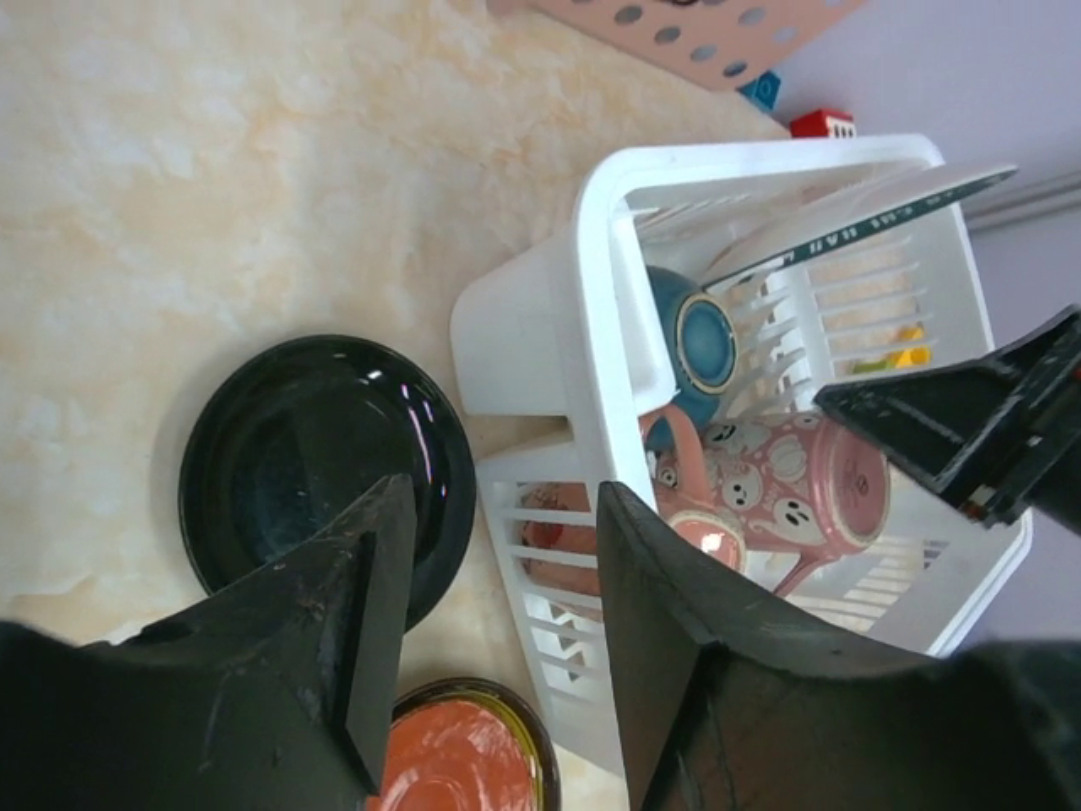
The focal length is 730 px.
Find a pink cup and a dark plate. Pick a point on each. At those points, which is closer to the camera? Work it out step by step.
Pink cup: at (799, 473), depth ≈ 40.9 cm
Dark plate: at (331, 414), depth ≈ 35.3 cm
Compare the depths: 35.3 < 40.9
Closer: dark plate
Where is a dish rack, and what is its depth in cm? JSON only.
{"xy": [559, 347], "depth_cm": 31.5}
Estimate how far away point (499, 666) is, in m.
0.41
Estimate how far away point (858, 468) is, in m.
0.42
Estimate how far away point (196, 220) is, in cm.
33.4
